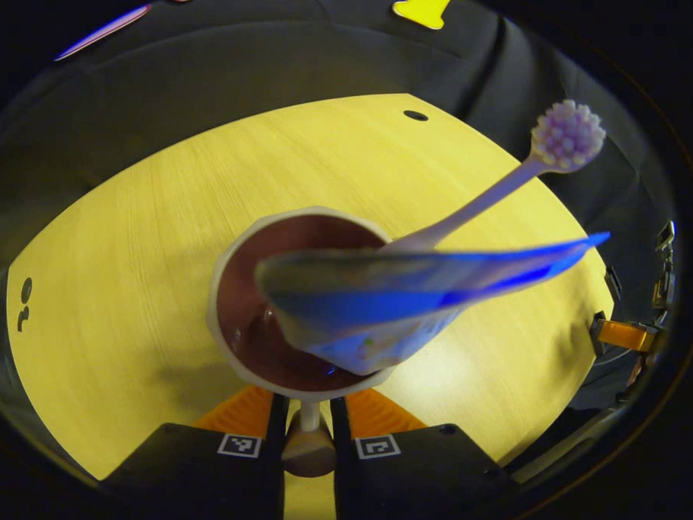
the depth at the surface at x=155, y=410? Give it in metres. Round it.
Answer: 0.13
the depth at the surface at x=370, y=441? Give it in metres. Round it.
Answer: 0.06
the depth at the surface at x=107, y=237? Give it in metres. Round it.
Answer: 0.21
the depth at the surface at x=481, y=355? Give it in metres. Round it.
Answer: 0.21
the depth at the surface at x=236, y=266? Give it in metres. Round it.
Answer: 0.09
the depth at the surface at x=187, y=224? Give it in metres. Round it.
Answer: 0.23
